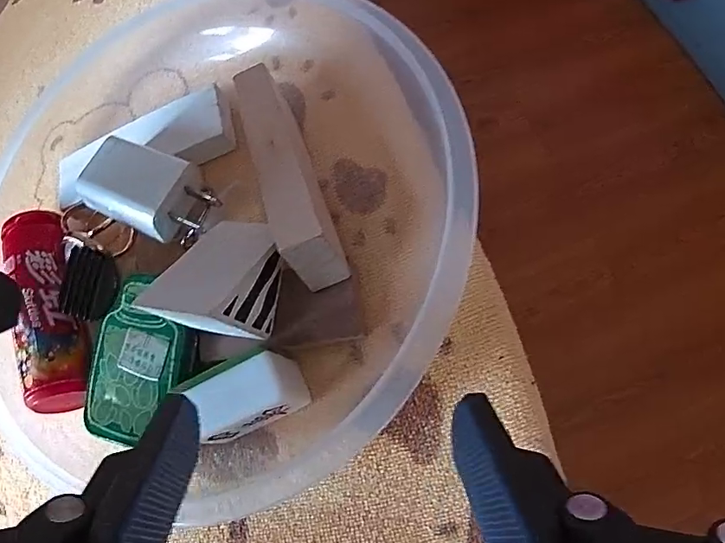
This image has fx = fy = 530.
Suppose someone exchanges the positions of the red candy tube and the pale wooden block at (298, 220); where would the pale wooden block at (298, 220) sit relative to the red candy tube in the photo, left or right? left
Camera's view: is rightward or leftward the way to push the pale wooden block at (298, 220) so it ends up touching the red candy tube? leftward
